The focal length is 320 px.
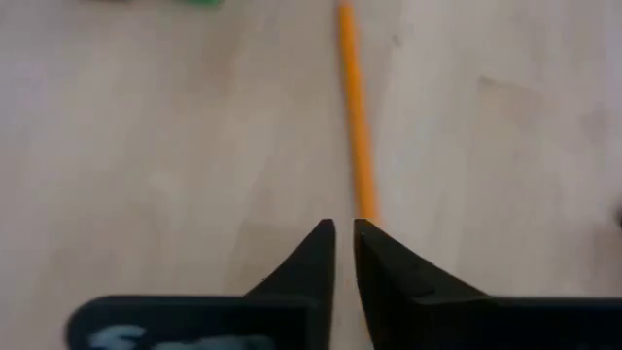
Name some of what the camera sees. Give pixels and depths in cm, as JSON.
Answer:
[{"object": "pale wooden worktop", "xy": [155, 166], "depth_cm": 14.0}, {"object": "orange pencil", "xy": [354, 116], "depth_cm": 15.7}]

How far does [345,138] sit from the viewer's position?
153 mm

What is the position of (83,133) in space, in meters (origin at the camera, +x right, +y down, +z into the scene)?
(-0.104, -0.019, 0.141)

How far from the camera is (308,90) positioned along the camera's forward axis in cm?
15.8

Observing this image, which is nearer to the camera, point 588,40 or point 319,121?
point 319,121

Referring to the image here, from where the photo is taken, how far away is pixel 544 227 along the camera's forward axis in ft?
0.491

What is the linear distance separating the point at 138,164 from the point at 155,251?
3.9 centimetres

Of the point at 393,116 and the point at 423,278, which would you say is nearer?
the point at 423,278

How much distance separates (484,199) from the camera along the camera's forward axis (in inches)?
5.94

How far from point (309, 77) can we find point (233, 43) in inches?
1.70

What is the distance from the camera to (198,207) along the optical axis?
0.137 m

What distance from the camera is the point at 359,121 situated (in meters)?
0.156

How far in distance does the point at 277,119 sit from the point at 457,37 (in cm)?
11.4

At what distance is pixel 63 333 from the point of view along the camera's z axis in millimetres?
119

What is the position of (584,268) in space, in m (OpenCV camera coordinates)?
(0.127, 0.043, 0.146)

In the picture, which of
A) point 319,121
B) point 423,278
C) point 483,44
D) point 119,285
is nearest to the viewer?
point 423,278

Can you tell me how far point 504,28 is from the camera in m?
0.182

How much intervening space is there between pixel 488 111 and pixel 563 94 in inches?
1.90
